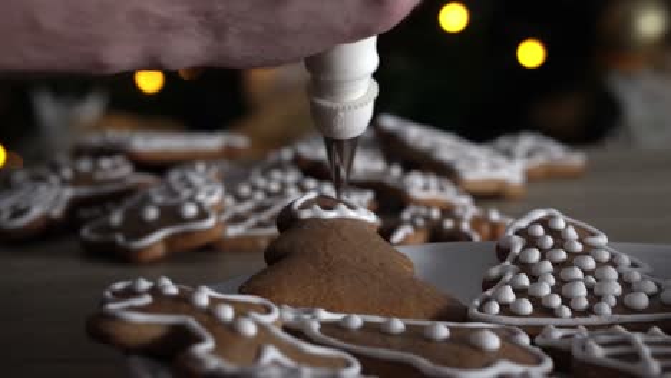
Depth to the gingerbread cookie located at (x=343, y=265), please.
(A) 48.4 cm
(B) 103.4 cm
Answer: A
